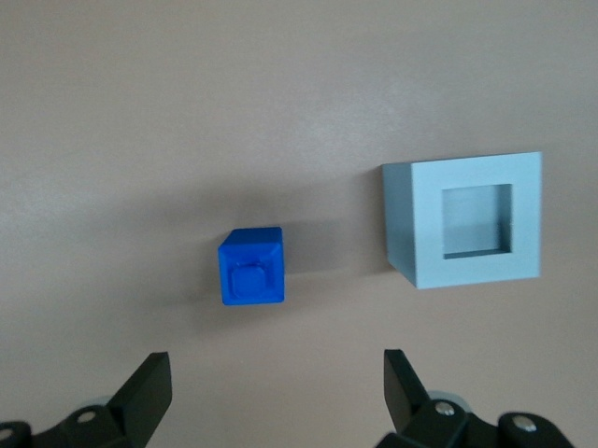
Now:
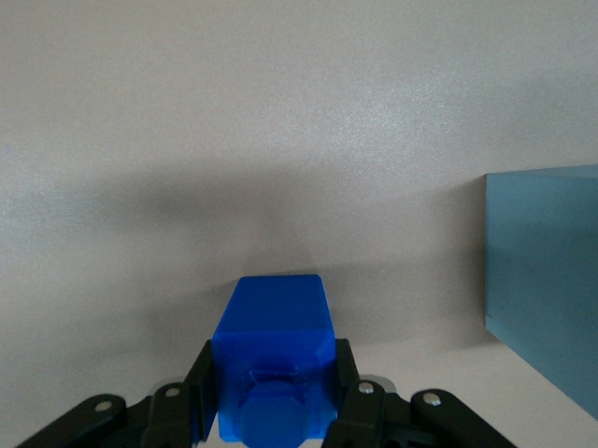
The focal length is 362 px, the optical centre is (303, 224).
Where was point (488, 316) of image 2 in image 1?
[388, 253]
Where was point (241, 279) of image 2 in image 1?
[233, 230]
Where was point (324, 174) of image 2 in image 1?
[284, 165]
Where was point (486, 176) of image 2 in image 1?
[382, 166]
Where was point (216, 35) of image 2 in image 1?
[217, 85]
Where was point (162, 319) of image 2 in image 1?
[186, 257]
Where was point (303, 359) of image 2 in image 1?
[265, 257]
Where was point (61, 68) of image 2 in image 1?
[127, 106]
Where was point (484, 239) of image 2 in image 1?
[384, 204]
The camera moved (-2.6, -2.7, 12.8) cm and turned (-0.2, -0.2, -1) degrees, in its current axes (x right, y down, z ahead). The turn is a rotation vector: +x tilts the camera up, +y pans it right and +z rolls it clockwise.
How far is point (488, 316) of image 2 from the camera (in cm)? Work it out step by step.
Match in image 1: (388, 253)
Lens distortion: small
Corrected for the turn = (388, 253) rotated by (0.2, 0.2, 1) degrees = (389, 253)
Parallax in x = 389 - 488 = -99 px
Pixels from centre = 389 - 303 = 86 px
Depth = (focal length * move right - pixels from centre * move ahead) / parallax = (362 * (-2.6) - 86 * 12.8) / (-99) = (-941.2 - 1100.8) / (-99) = -2042 / (-99) = 20.6 cm
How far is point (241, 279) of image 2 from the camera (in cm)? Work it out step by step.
Match in image 1: (233, 230)
Lens distortion: small
Corrected for the turn = (233, 230) rotated by (0.2, 0.2, 1) degrees = (234, 228)
Parallax in y = 228 - 279 = -51 px
Pixels from centre = 228 - 224 = 4 px
Depth = (focal length * move down - pixels from centre * move ahead) / parallax = (362 * (-2.7) - 4 * 12.8) / (-51) = (-977.4 - 51.2) / (-51) = -1028.6 / (-51) = 20.2 cm
